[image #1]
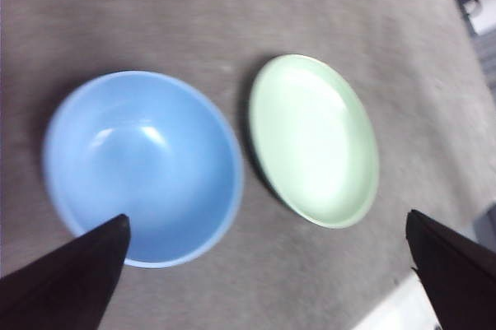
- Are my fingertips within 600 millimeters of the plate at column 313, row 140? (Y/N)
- Y
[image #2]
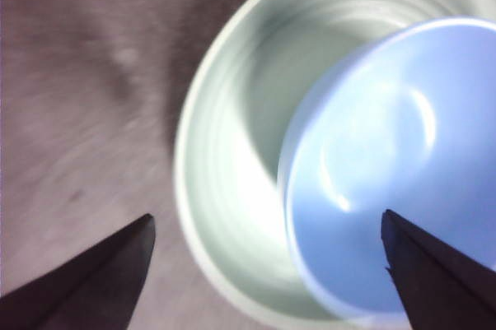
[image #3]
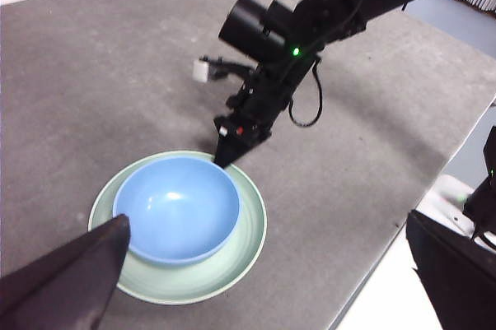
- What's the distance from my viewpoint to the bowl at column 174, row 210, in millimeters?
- 469 millimeters
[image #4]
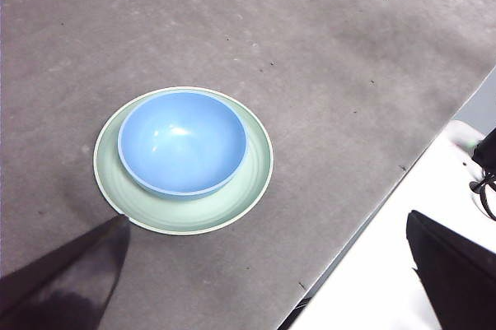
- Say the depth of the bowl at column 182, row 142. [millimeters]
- 467 millimeters
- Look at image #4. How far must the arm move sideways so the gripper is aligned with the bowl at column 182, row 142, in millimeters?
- Left by 111 millimeters
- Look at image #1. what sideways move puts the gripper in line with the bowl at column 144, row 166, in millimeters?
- Left by 101 millimeters
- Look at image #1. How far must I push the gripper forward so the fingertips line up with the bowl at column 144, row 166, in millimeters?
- 166 millimeters
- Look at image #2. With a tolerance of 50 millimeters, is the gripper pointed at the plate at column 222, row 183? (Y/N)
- Y
